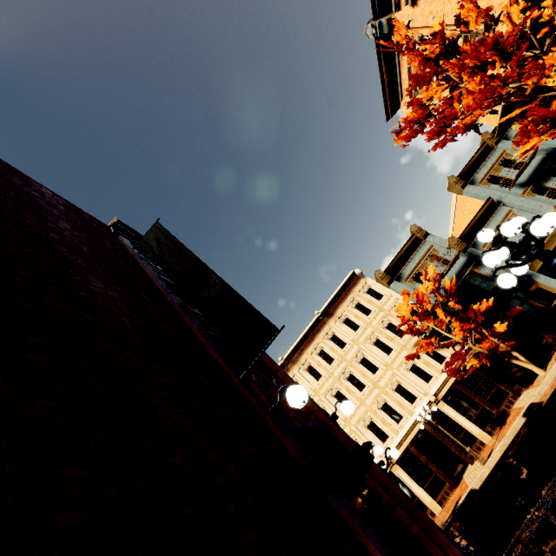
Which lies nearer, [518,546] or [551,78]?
[518,546]

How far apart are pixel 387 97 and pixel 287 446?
21974 mm

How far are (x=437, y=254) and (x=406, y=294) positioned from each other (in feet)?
19.4

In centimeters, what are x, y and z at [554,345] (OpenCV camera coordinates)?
(1648, 401, 1656)

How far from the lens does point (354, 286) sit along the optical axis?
79.3ft

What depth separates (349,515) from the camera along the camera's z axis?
3.01 metres

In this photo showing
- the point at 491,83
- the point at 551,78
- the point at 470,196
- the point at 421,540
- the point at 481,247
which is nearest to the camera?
the point at 421,540

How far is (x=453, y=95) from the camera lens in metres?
11.2

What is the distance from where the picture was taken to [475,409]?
682 inches

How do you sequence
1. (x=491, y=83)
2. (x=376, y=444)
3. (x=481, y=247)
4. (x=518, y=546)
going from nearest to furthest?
(x=518, y=546)
(x=491, y=83)
(x=376, y=444)
(x=481, y=247)

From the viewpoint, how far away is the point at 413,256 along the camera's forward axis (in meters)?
22.7

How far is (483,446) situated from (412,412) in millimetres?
3945

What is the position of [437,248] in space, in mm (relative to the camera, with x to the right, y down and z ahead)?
(12705, -2319, 22156)

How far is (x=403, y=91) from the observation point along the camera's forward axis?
1806cm

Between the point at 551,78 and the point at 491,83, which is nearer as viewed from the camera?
the point at 491,83

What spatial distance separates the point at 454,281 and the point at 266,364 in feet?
53.7

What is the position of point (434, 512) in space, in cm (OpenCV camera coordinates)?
(906, 1358, 1606)

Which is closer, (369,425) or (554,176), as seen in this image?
(369,425)

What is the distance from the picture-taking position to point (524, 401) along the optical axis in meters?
15.0

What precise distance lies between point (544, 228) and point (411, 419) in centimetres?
1834

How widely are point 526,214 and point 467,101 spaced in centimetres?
1606

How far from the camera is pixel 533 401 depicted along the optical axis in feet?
44.3

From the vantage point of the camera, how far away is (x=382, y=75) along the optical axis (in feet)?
57.2
